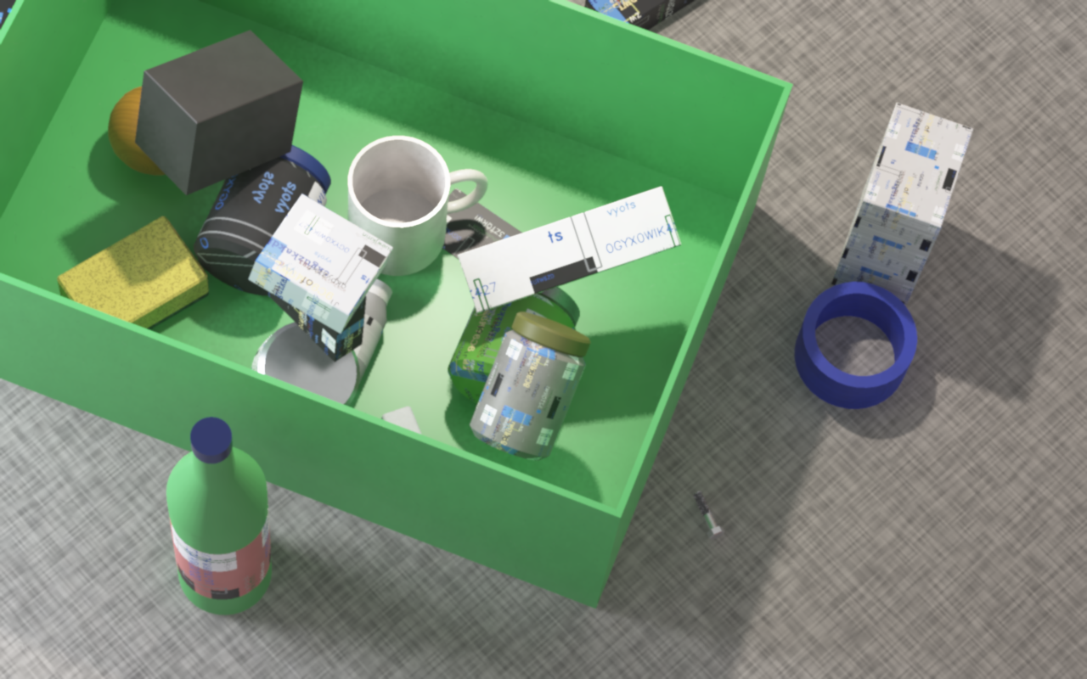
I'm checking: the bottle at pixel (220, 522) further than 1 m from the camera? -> Yep
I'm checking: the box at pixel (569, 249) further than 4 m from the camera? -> Nope
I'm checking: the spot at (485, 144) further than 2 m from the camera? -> Yep
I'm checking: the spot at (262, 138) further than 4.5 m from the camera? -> Nope
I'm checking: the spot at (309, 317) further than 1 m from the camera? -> Yep
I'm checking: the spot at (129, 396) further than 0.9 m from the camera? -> Yep
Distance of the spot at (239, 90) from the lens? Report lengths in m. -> 2.32
